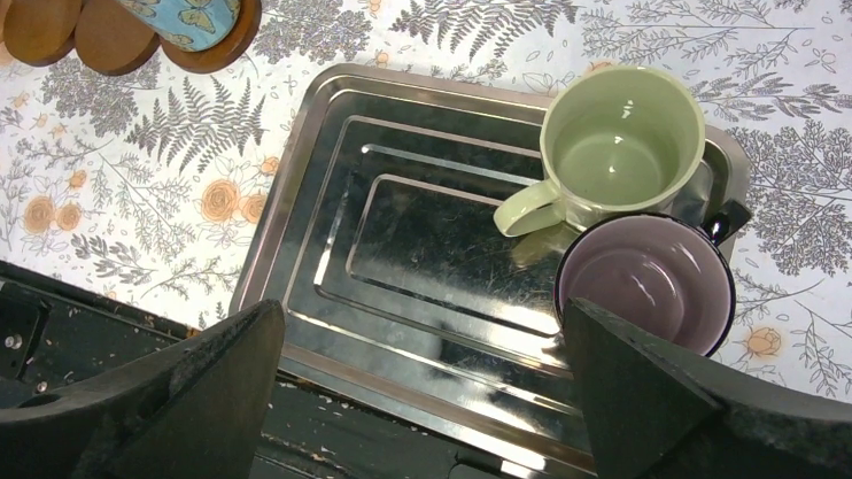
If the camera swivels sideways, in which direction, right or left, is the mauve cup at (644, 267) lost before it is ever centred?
left
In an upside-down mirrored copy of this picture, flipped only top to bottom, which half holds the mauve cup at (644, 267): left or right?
right
